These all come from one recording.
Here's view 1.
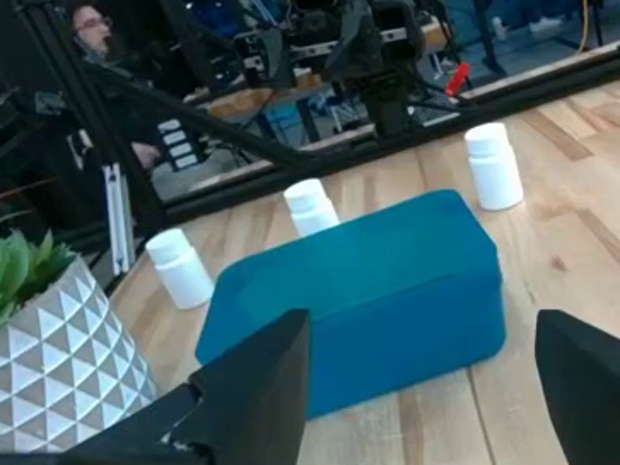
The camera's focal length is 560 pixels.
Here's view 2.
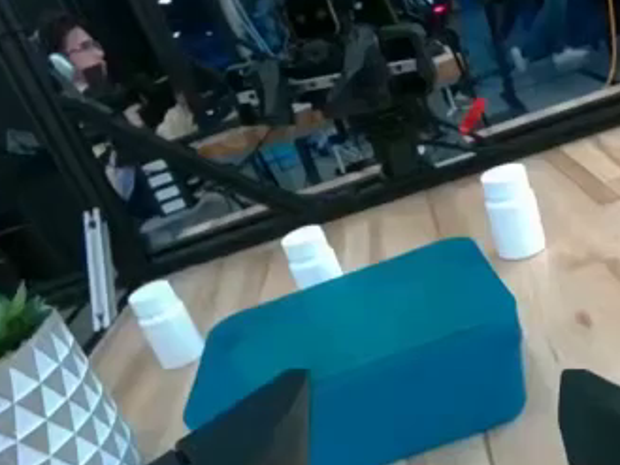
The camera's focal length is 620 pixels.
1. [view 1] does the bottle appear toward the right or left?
right
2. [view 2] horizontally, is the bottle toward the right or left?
left
